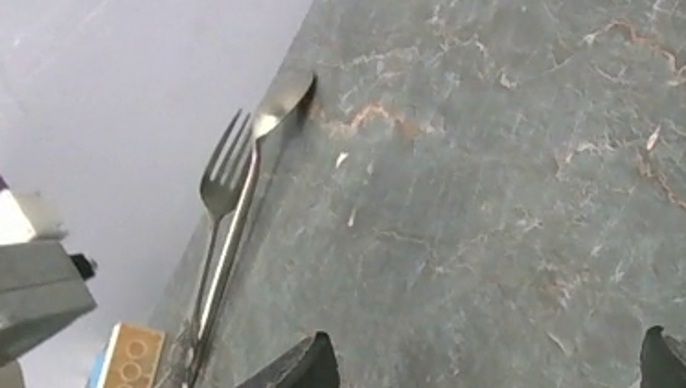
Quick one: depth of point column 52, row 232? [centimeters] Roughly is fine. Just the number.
25
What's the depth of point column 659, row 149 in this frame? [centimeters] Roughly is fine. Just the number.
19
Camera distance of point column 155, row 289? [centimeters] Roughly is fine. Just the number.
75
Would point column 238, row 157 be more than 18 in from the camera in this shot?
Yes.
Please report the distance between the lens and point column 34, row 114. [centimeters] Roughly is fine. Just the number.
65
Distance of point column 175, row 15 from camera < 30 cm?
No.
